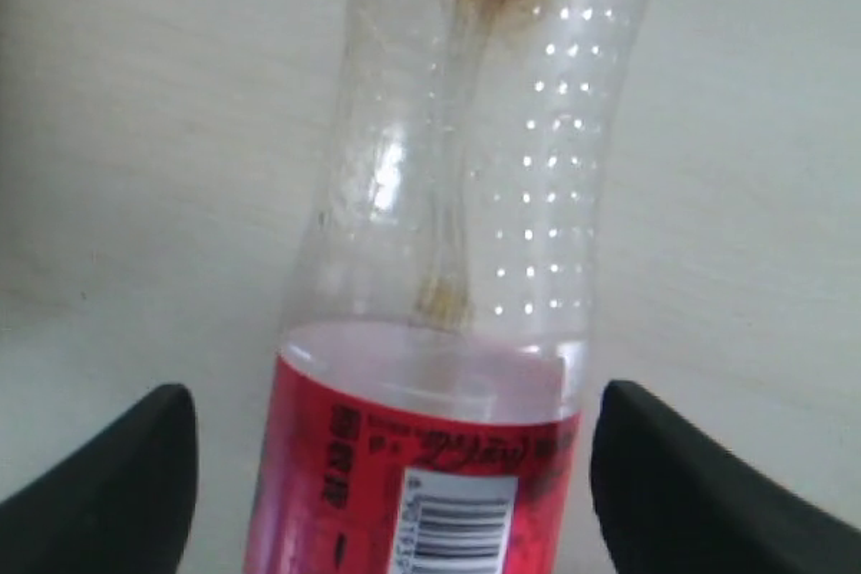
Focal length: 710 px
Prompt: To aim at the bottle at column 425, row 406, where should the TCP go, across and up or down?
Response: Approximately 0.5 cm right and 0.7 cm up.

